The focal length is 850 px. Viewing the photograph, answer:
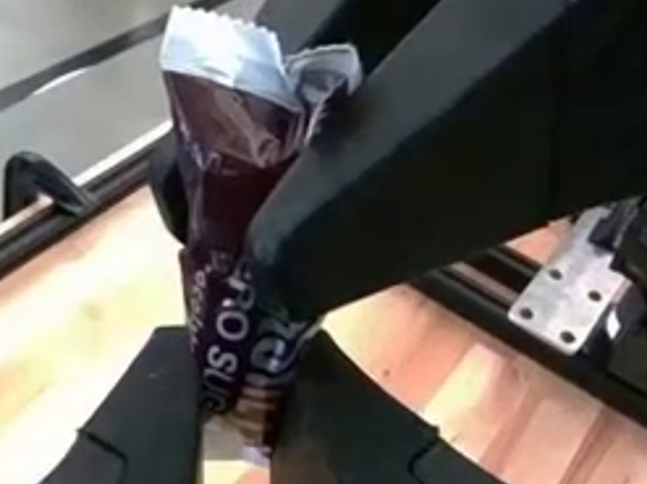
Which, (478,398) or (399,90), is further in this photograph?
(478,398)

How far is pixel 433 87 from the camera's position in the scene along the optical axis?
0.080 m

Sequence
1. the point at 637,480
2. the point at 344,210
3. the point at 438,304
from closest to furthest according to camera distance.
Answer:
the point at 344,210 < the point at 637,480 < the point at 438,304

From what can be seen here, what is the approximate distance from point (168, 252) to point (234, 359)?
0.536m

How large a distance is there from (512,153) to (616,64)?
0.016 meters

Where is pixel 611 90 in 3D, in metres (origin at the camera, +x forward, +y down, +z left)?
(0.095, -0.016, -0.029)

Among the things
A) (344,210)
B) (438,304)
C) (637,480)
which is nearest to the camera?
(344,210)

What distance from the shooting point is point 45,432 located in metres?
0.486

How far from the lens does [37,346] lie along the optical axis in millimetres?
529

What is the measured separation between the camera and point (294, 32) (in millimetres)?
88

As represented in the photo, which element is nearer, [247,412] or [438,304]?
[247,412]

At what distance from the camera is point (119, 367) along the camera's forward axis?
53.4 cm

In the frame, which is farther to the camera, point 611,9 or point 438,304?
point 438,304

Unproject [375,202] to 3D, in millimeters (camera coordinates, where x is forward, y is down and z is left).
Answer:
(80, -4, -4)

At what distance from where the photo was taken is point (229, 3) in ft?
8.806

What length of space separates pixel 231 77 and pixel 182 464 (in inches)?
1.37

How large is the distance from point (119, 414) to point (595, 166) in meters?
0.058

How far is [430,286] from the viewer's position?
64.3cm

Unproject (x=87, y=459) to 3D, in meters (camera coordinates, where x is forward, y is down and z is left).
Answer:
(0.069, 0.018, 0.020)

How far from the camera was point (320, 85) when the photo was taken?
0.262 ft

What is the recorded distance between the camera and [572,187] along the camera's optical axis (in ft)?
0.325

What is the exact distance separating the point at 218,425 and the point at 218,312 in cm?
1.6

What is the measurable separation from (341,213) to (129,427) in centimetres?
2.7
